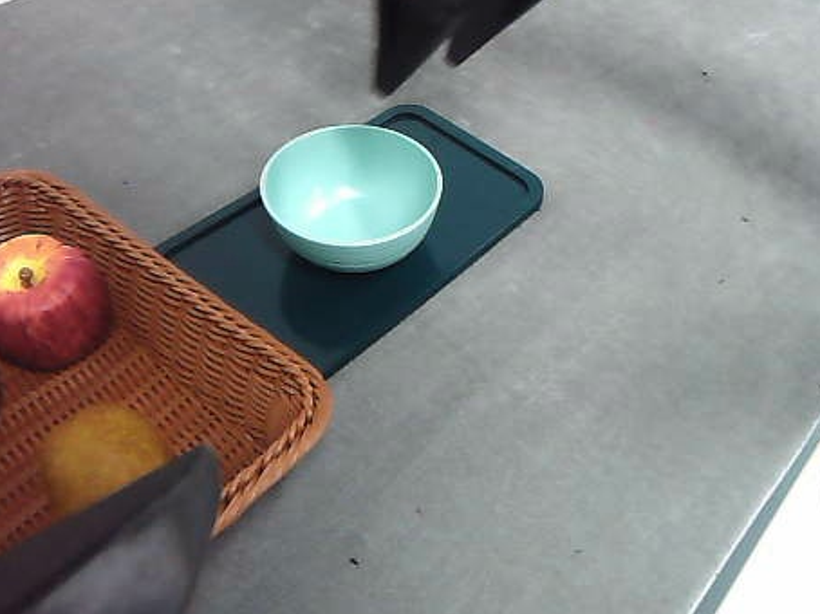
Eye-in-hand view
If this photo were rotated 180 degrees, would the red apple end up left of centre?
no
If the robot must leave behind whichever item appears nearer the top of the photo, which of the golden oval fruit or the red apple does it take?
the golden oval fruit
